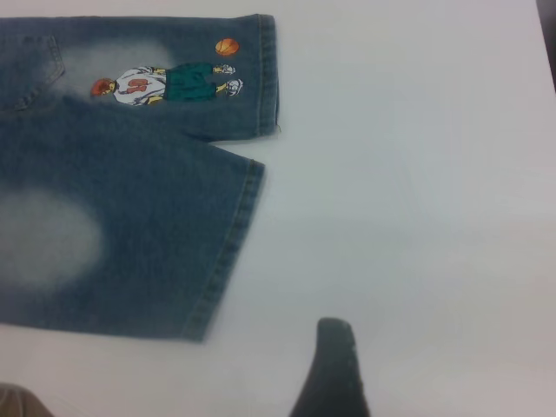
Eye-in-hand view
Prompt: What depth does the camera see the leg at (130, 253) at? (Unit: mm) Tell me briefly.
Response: The leg at (130, 253) sits 494 mm from the camera.

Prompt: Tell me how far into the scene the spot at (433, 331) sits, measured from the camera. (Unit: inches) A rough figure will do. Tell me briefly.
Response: Along the camera's viewing axis, the spot at (433, 331) is 17 in out.

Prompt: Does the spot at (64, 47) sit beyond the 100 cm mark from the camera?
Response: No

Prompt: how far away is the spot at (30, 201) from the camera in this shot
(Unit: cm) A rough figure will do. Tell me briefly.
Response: Relative to the camera, the spot at (30, 201) sits at a depth of 54 cm.

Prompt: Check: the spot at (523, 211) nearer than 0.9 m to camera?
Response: Yes

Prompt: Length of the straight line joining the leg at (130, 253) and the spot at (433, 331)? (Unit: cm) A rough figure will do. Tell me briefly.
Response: The distance from the leg at (130, 253) to the spot at (433, 331) is 28 cm.

